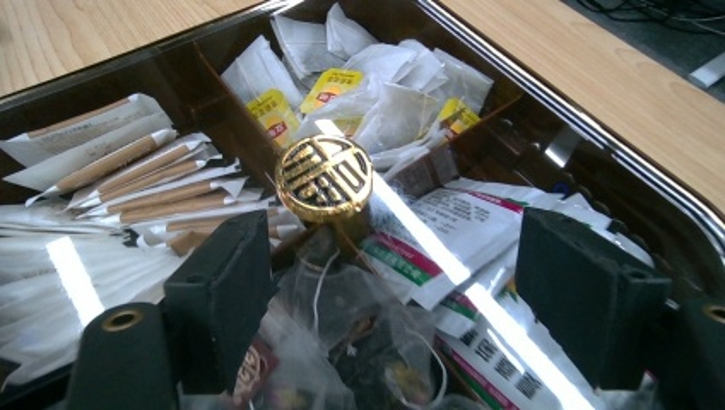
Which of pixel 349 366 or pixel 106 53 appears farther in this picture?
pixel 106 53

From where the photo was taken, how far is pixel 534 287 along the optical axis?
0.286ft

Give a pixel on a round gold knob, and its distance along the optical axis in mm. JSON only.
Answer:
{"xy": [325, 178], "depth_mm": 121}

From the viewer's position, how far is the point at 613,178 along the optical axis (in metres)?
0.176

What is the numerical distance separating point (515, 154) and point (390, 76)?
8.5 cm

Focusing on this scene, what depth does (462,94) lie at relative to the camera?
208 mm

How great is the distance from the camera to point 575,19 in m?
0.314

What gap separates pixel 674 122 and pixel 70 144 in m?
0.368

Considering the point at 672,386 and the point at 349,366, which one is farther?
the point at 349,366

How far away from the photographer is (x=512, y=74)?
193 mm

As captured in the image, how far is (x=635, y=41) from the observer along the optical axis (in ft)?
4.391

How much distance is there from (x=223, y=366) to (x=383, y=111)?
0.144 meters

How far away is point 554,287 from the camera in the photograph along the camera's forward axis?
3.15 inches

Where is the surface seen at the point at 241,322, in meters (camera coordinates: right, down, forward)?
(-0.025, 0.024, 0.077)

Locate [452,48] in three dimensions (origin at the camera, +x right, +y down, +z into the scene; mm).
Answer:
(52, -90, 213)

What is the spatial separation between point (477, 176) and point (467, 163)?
16mm

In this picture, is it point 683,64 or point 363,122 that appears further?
point 683,64

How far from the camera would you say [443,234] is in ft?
0.537
